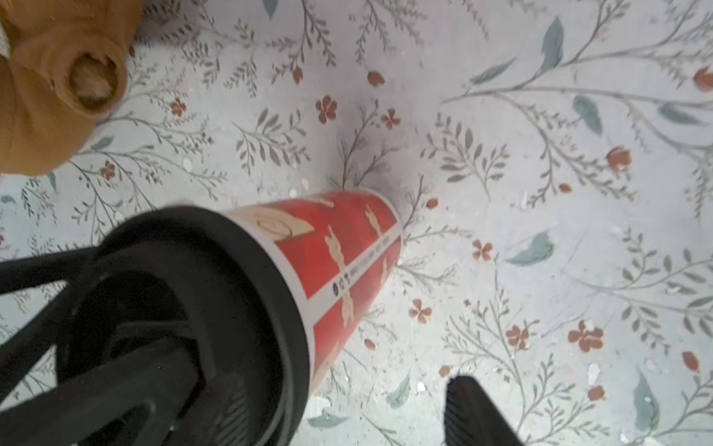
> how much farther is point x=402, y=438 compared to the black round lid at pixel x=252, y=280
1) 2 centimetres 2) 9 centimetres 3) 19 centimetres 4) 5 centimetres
3) 19 centimetres
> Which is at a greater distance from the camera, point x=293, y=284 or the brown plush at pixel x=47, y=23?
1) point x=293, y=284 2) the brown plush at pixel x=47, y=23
2) the brown plush at pixel x=47, y=23
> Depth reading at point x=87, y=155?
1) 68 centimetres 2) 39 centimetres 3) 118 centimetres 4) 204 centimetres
2) 39 centimetres
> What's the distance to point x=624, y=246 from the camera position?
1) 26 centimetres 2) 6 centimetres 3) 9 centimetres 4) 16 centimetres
1) 26 centimetres
